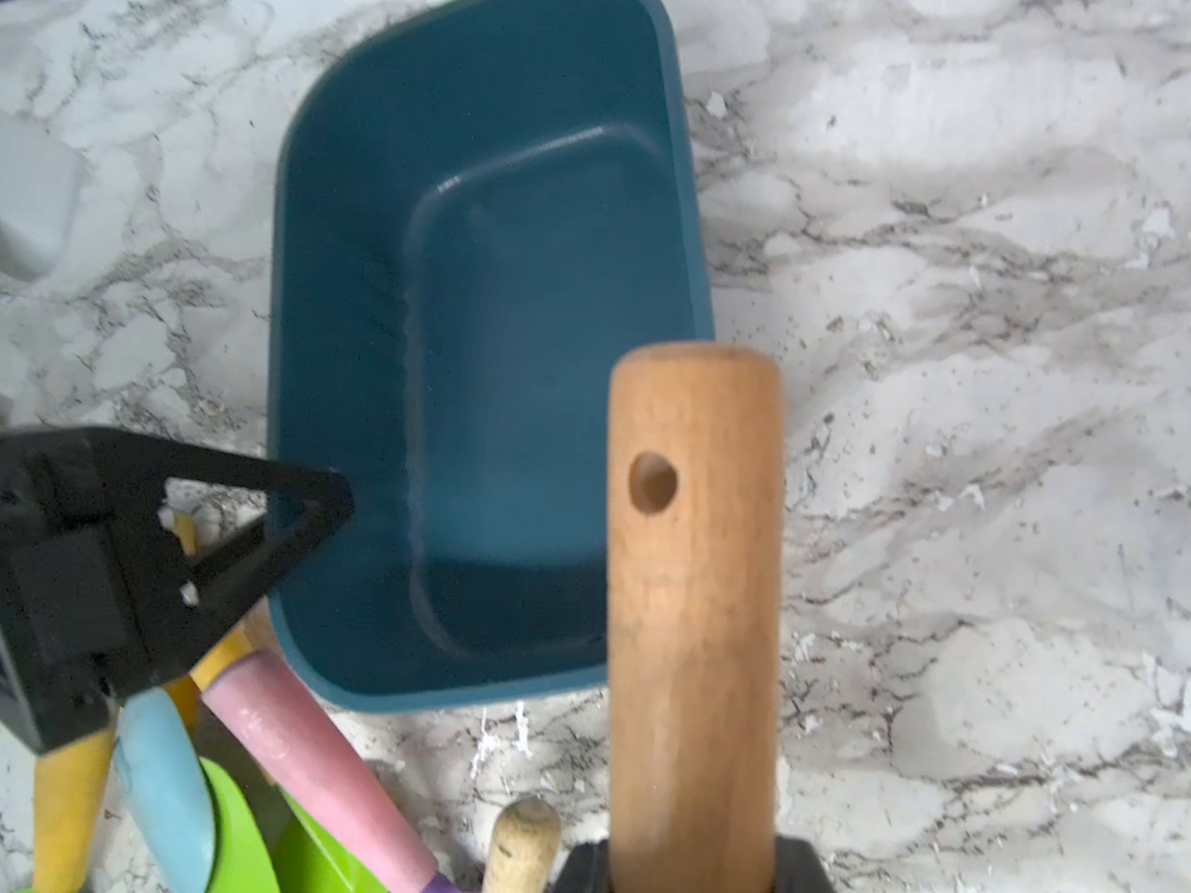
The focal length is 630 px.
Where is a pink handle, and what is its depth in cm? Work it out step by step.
Position in the image: (257, 698)
Opposite edges: (230, 666), (426, 885)
Span in the image = sqrt((426 - 230)^2 + (885 - 666)^2) = 294 px
True span ≈ 9.9 cm
Depth = focal length * true span / span in the image = 630 * 9.9 / 294 = 21.2 cm
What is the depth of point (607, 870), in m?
0.087
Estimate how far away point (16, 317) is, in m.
0.376
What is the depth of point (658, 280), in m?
0.264
